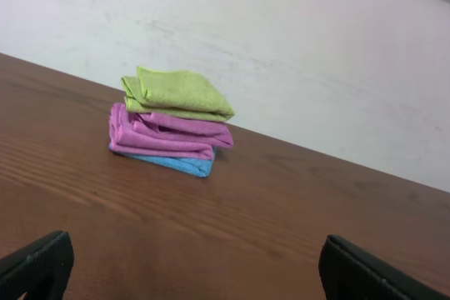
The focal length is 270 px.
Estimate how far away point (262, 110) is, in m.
0.63
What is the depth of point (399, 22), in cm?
53.0
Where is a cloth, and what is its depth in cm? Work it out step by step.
Position in the image: (177, 92)
Edges: (124, 88), (224, 98)
Size in the image = sqrt((224 - 124)^2 + (98 - 88)^2) = 100 px
Real size ≈ 15.1 cm
Distance = focal length * real size / size in the image = 270 * 15.1 / 100 = 40.8 cm
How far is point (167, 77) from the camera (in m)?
0.43
